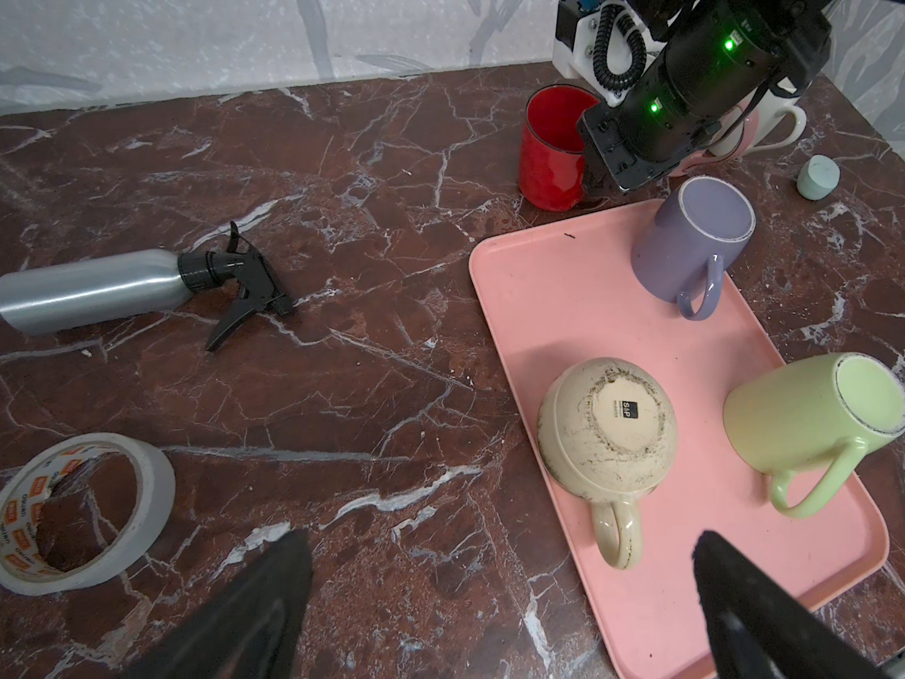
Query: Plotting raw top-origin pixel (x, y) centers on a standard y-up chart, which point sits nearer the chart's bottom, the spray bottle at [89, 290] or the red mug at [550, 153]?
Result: The red mug
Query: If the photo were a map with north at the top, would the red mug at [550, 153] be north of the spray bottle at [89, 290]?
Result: Yes
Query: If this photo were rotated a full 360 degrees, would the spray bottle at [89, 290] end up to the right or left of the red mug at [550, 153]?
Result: Left
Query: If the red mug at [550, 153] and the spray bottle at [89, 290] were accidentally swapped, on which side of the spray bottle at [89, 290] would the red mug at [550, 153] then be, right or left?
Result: Left
